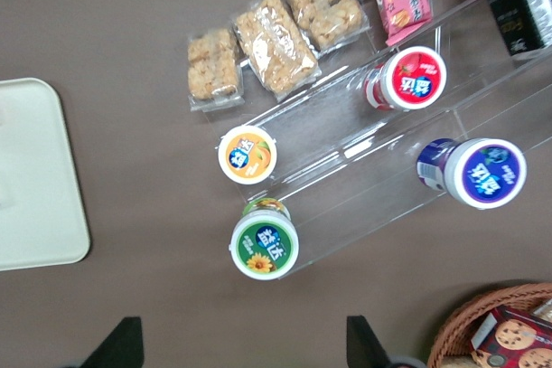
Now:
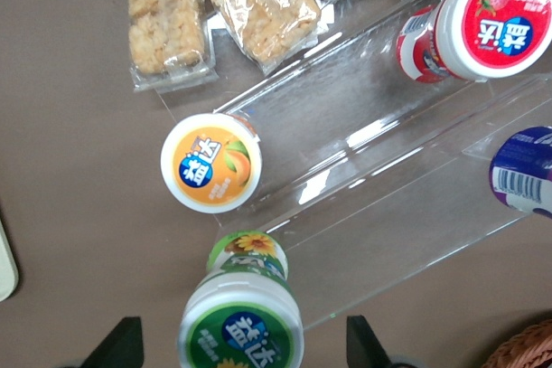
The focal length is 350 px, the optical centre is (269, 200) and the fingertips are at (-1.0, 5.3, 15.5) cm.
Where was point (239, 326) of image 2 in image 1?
[265, 234]
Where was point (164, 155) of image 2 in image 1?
[221, 148]
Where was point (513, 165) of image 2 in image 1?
[425, 160]
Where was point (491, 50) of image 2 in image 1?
[409, 93]
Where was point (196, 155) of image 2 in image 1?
[239, 149]
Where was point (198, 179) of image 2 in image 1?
[239, 163]
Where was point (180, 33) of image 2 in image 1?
[223, 74]
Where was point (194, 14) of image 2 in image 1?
[232, 61]
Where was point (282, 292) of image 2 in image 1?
[288, 220]
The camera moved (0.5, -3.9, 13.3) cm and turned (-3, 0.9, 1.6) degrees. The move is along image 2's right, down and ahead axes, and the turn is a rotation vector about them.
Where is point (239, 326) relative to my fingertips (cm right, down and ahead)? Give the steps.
Match in image 1: (265, 234)
Lens distortion: small
With the camera's turn undone = (265, 234) rotated by (3, -0.9, -1.6) degrees = (260, 216)
Parallax in y = 216 − 326 = -110 px
Pixels from centre = 216 − 200 = 16 px
Depth = (focal length × move down − pixels from centre × move ahead) ÷ parallax = (350 × (-3.9) − 16 × 13.3) ÷ (-110) = (-1365 − 212.8) ÷ (-110) = -1577.8 ÷ (-110) = 14.3 cm
Right of the camera = (x − centre x) × depth ÷ focal length = (239 − 269) × 14.3 ÷ 350 = -1.2 cm
Down from the camera = (y − centre y) × depth ÷ focal length = (326 − 200) × 14.3 ÷ 350 = 5.1 cm
From the fingertips = (right, down, depth) − fingertips = (-1.2, 5.1, 14.3) − (-1.0, 5.3, 15.5) = (-0.2, -0.2, -1.2) cm
If I closed now, would that point be between the fingertips? yes
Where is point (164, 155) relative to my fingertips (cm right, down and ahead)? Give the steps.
Match in image 1: (221, 148)
Lens distortion: small
With the camera's turn undone = (221, 148) rotated by (3, -0.9, -1.6) degrees = (213, 130)
Parallax in x = 213 − 164 = 49 px
Pixels from centre = 213 − 269 = -56 px
Depth = (focal length × move right − pixels from centre × move ahead) ÷ parallax = (350 × 0.5 − (-56) × 13.3) ÷ 49 = (175 − (-744.8)) ÷ 49 = 919.8 ÷ 49 = 18.8 cm
Right of the camera = (x − centre x) × depth ÷ focal length = (164 − 269) × 18.8 ÷ 350 = -5.6 cm
Down from the camera = (y − centre y) × depth ÷ focal length = (155 − 200) × 18.8 ÷ 350 = -2.4 cm
From the fingertips = (right, down, depth) − fingertips = (-5.6, -2.4, 18.8) − (-1.0, 5.3, 15.5) = (-4.6, -7.7, 3.3) cm
If I closed now, would that point be between the fingertips? no
